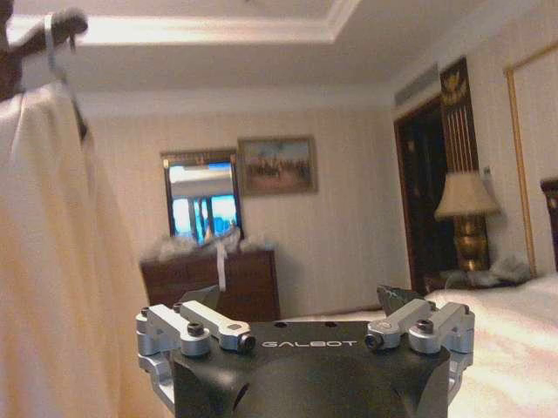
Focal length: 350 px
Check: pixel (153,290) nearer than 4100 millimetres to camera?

yes

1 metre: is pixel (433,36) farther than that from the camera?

yes

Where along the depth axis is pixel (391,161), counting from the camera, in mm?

3912 millimetres

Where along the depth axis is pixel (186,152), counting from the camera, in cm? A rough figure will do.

344 centimetres

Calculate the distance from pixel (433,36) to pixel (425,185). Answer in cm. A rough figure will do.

153 centimetres

